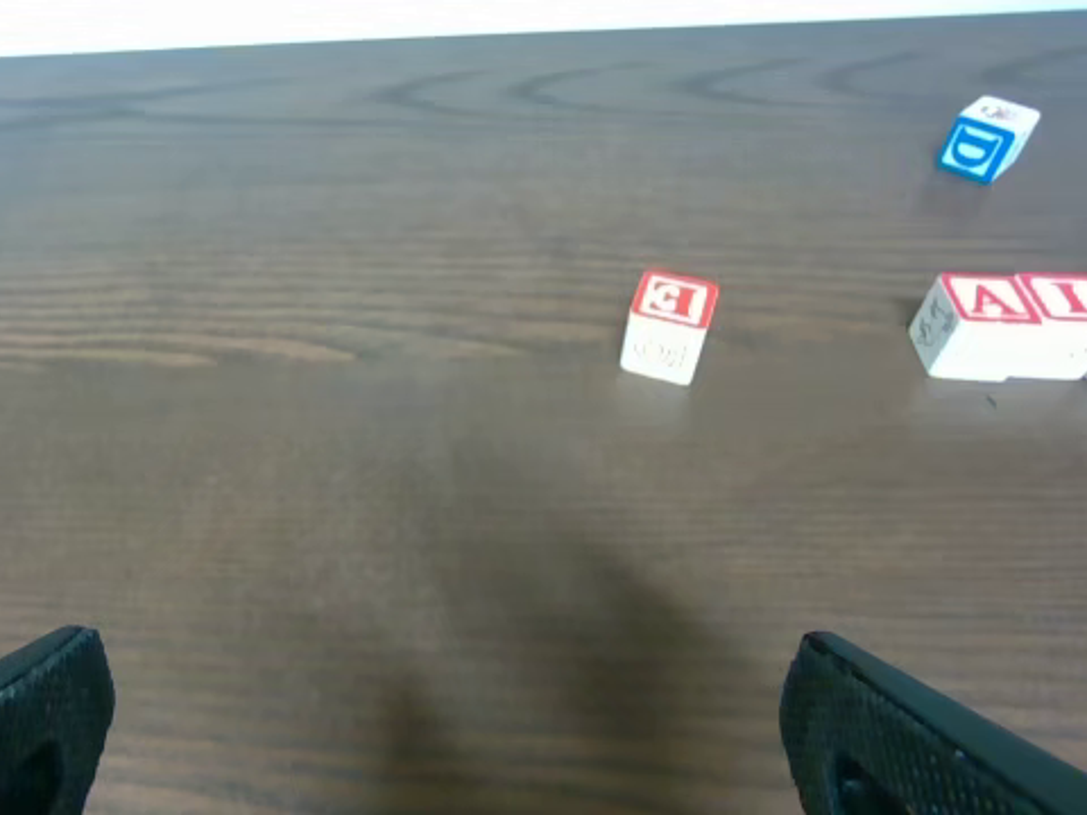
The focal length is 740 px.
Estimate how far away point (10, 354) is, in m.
0.325
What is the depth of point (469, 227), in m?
0.379
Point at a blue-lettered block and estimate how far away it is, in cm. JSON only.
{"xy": [995, 123], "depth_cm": 37.5}
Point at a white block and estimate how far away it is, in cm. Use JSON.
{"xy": [673, 306], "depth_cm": 28.6}
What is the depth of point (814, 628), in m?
0.228
